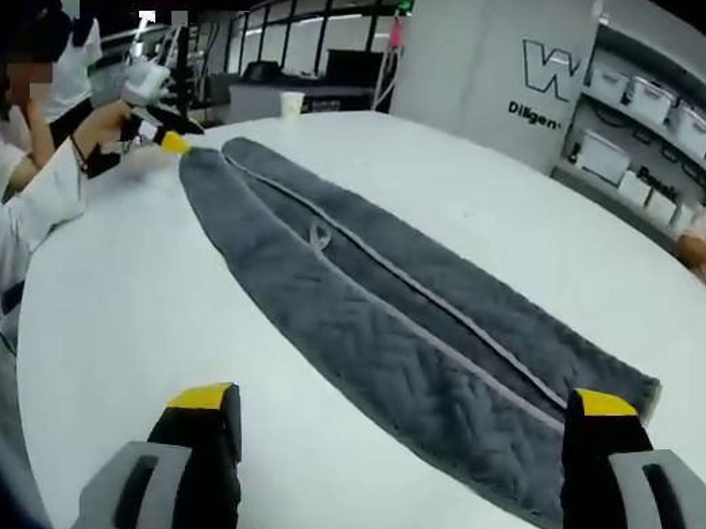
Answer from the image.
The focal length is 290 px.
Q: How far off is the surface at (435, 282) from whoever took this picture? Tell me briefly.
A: 10.0 inches from the camera.
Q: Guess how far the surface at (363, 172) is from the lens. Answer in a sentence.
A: It's about 19.0 inches away.
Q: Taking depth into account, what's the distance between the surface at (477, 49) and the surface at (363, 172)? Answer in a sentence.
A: That's roughly 94.0 inches.
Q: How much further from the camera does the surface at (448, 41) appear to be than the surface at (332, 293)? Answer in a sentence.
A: I'd say 65.1 inches.
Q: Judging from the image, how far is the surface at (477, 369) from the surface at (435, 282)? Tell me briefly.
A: Looks like 3.7 inches.
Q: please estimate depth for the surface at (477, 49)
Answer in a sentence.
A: Its depth is about 70.7 inches.
